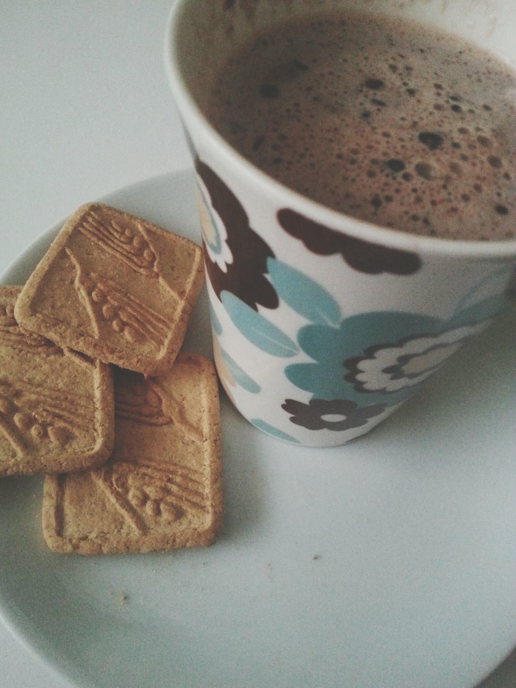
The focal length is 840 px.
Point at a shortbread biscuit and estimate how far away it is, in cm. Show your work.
Location: (147, 470)
Edge pixels: (86, 552), (215, 373)
Size in pixels = sqrt((215 - 86)**2 + (552 - 373)**2) = 221 px
Physical size ~ 6.2 cm
Distance = focal length * physical size / size in pixels = 840 * 6.2 / 221 = 23.6 cm
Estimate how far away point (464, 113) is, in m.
0.22
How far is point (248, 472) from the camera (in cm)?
24.9
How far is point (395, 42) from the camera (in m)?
0.24
